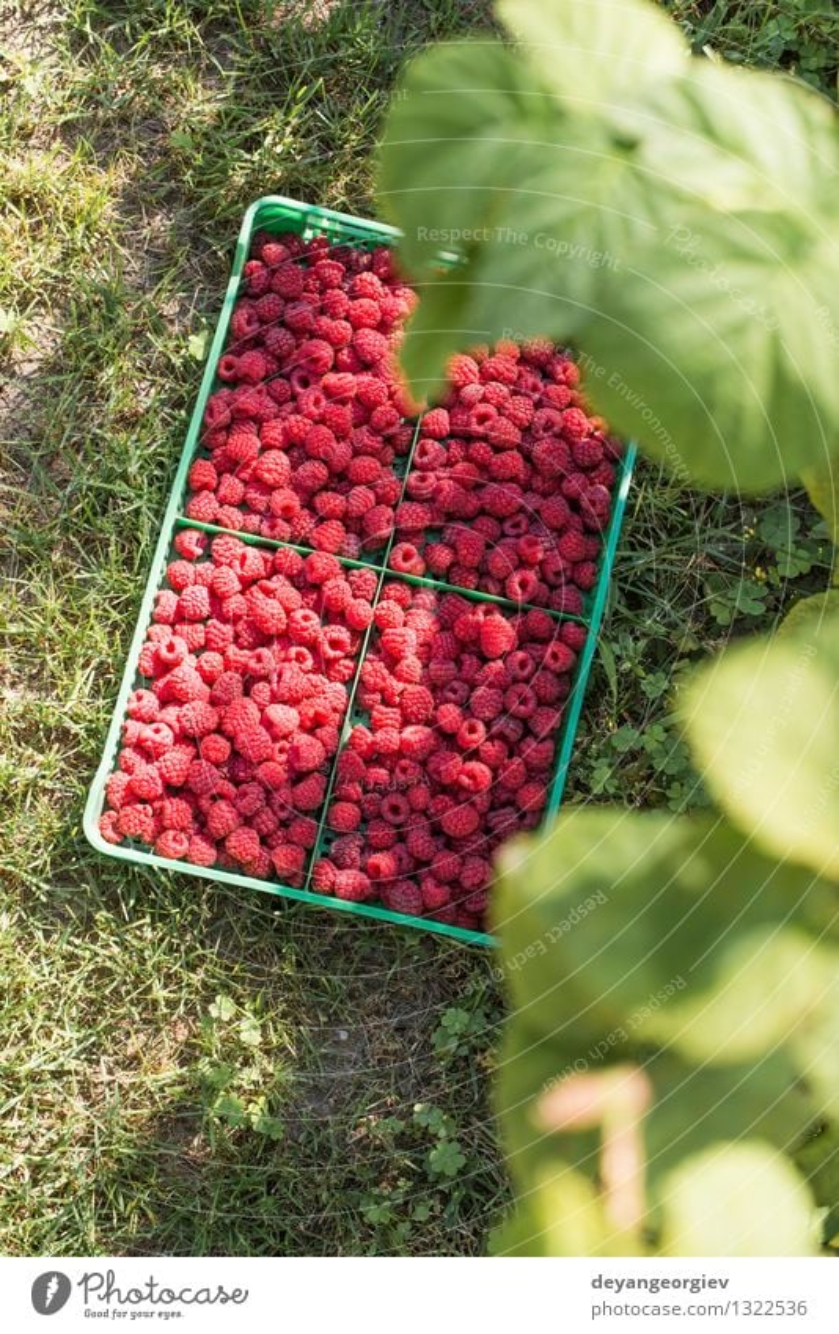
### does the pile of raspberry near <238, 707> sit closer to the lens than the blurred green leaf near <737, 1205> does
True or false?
false

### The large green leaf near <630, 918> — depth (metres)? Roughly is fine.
0.56 metres

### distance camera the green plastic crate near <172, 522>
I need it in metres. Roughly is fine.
1.22 metres

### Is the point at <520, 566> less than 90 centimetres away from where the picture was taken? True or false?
false

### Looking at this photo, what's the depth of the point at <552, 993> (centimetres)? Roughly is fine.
57 centimetres

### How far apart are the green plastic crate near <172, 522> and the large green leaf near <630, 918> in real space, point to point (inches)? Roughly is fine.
28 inches

